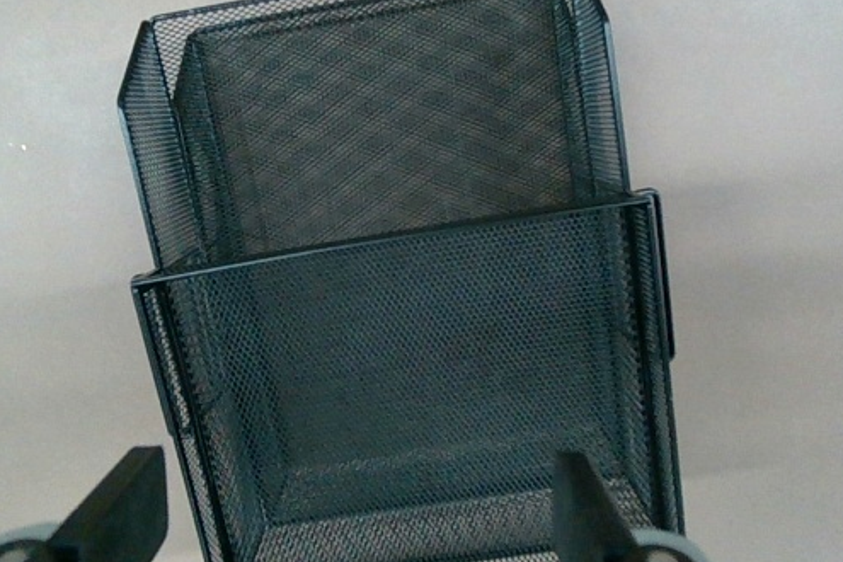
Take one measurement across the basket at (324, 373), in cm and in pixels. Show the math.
True span ≈ 25.2 cm
Edges: (145, 339), (661, 254)
Span in pixels = √((661 − 145)² + (339 − 254)²) = 523 px
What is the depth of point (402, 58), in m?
0.439
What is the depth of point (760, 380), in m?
0.473
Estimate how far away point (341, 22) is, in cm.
43.5
